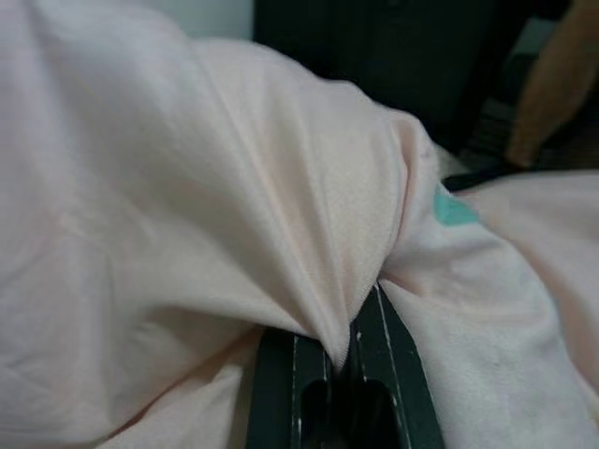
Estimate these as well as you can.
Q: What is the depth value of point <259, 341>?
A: 7.9 cm
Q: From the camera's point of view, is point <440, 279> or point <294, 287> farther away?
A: point <440, 279>
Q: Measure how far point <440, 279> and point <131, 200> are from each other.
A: 7.9 cm
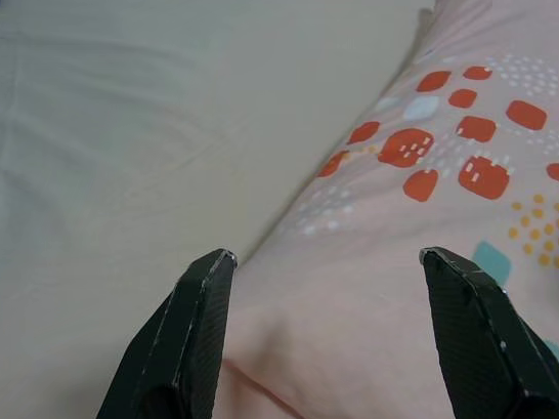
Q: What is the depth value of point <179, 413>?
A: 7.1 cm
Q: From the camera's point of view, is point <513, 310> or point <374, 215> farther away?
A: point <374, 215>
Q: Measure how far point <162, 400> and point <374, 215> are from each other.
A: 20.5 cm
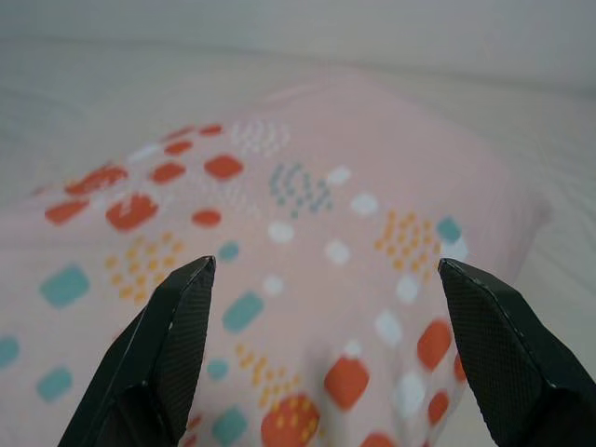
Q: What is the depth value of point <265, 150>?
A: 31.4 cm
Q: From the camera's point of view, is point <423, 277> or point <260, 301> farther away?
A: point <423, 277>
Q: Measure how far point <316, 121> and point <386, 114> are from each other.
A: 8.4 cm
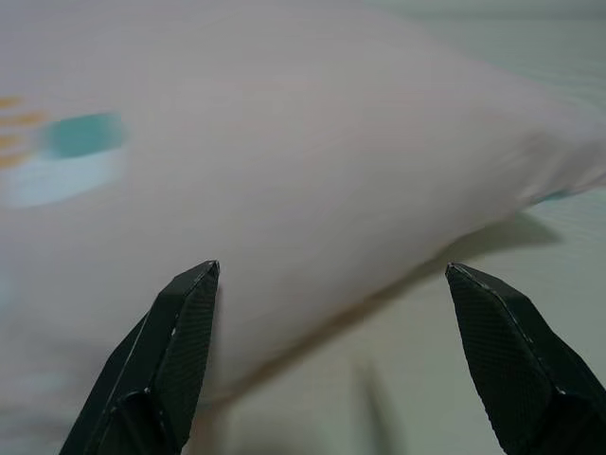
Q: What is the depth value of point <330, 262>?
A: 14.4 cm
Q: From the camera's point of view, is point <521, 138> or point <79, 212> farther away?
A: point <521, 138>
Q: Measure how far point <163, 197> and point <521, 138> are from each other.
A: 16.2 cm
